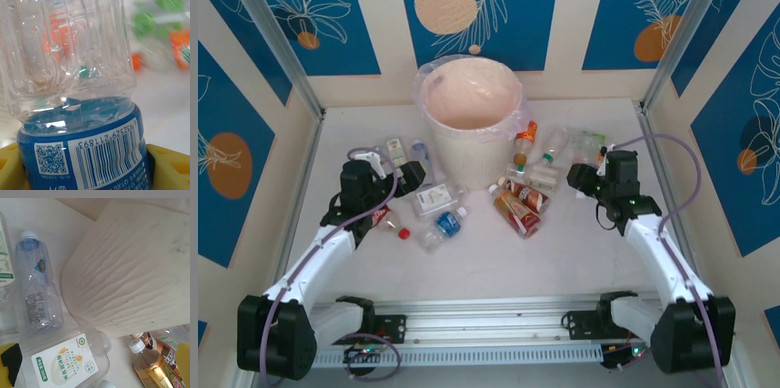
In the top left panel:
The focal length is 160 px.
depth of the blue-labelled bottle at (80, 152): 58 mm
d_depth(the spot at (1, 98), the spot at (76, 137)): 138 mm
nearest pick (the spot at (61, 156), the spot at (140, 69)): the spot at (61, 156)
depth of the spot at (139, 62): 264 mm
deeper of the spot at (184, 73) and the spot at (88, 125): the spot at (184, 73)
